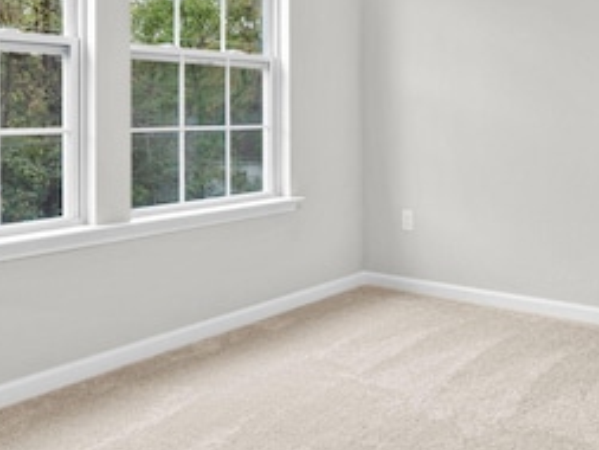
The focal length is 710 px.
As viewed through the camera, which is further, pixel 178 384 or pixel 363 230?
pixel 363 230

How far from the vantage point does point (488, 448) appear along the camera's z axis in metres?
2.38

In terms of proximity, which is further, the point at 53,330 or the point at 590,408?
the point at 53,330

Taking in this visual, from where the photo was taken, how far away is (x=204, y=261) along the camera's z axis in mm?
3684

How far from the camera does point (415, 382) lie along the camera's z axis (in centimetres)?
299

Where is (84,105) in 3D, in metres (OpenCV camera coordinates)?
(-0.87, -0.52, 3.21)

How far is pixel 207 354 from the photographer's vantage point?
3493 millimetres

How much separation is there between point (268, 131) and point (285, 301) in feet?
3.08

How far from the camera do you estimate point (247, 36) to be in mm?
3857

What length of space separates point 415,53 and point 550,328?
1764 millimetres

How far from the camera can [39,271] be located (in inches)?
122

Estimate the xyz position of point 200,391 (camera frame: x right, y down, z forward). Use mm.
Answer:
(-352, 633, 3056)

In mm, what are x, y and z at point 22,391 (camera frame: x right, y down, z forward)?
(-998, 602, 3107)

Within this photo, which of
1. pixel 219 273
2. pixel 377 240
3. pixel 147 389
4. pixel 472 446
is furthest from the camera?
pixel 377 240

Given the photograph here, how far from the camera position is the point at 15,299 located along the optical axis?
10.0ft

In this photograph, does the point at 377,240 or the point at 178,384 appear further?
the point at 377,240

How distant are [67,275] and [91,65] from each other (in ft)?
2.85

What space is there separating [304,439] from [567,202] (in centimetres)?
186

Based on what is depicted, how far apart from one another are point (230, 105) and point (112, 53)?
2.46ft

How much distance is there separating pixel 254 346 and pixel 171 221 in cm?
70

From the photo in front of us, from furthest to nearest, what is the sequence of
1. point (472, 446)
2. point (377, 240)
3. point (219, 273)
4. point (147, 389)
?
point (377, 240) → point (219, 273) → point (147, 389) → point (472, 446)

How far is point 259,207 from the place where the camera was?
3.85 m

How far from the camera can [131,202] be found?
3.42 meters
